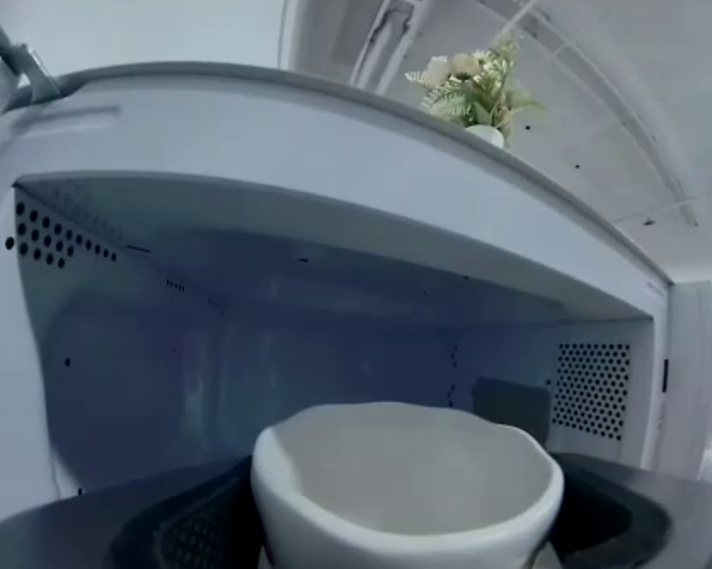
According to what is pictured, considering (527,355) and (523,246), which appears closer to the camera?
(523,246)

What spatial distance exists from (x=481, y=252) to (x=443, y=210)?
1.9cm

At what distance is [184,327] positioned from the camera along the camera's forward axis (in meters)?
0.217

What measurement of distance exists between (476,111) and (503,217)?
288 millimetres

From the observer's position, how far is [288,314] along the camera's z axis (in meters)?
0.301

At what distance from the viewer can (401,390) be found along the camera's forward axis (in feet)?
1.020

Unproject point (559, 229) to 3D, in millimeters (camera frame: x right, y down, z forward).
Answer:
(71, -23, 75)

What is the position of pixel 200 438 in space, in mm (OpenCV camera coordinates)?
(-165, 146, 220)

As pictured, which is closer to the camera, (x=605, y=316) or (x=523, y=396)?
(x=605, y=316)

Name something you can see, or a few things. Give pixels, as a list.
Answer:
- white cup [407, 537]

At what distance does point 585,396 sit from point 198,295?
0.314 m

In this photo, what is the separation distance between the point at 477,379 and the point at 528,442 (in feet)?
0.635

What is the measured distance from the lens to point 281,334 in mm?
298

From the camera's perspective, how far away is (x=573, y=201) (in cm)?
7.7

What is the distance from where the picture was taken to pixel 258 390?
280 mm

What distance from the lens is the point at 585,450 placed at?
0.107 meters

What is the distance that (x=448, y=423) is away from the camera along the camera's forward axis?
95mm

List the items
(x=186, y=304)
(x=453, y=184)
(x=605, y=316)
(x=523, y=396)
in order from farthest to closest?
(x=186, y=304), (x=523, y=396), (x=605, y=316), (x=453, y=184)
